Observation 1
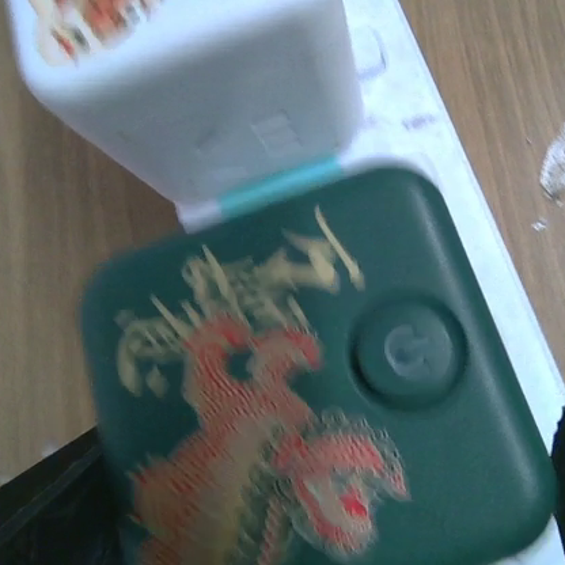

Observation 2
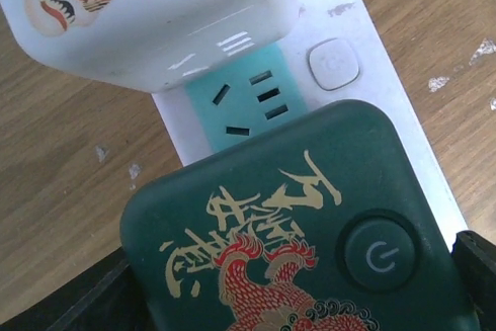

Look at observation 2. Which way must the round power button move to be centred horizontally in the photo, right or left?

Left

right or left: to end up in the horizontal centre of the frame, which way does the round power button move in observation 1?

Left

